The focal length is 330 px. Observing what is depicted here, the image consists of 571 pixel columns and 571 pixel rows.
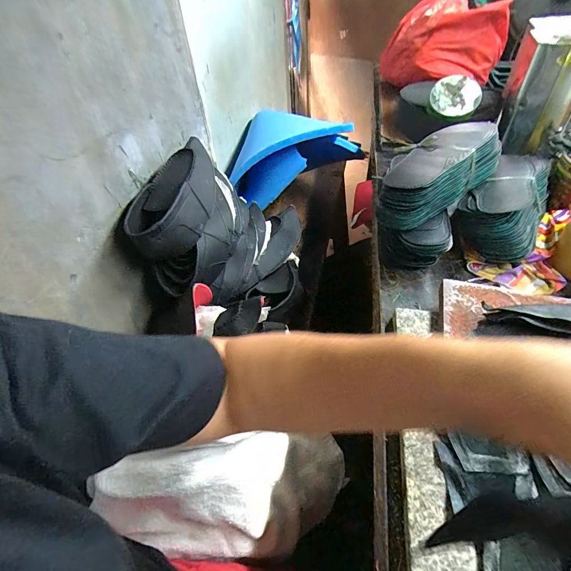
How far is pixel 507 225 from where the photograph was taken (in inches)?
18.50

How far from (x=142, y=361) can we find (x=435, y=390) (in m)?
0.181

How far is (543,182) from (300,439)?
0.574 m

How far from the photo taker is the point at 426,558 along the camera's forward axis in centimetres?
25.6

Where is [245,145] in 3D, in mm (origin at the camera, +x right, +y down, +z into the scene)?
(-128, -447, 1048)

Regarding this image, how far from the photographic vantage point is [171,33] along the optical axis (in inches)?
30.14

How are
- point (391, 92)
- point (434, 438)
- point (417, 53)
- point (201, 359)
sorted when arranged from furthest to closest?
point (391, 92) → point (417, 53) → point (434, 438) → point (201, 359)

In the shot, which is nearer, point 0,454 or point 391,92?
point 0,454

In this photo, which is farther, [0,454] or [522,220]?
[522,220]

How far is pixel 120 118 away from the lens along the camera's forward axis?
22.68 inches

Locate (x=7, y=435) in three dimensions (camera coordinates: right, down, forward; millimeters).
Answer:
(-134, 72, 158)

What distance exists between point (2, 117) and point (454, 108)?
79.6cm

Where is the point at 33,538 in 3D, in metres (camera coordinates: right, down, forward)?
(-0.130, 0.131, 0.171)

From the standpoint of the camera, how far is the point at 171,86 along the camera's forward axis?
74.0cm

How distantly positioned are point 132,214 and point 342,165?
34.05 inches

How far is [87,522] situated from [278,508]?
0.330 metres

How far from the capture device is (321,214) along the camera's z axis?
1177 millimetres

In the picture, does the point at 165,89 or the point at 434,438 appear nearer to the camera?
the point at 434,438

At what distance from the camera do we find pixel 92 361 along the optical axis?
0.198 meters

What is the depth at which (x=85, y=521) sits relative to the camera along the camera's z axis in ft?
0.671

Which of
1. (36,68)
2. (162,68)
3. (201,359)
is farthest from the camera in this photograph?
(162,68)

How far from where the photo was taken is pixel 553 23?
0.720m

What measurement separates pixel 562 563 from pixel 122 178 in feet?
2.469
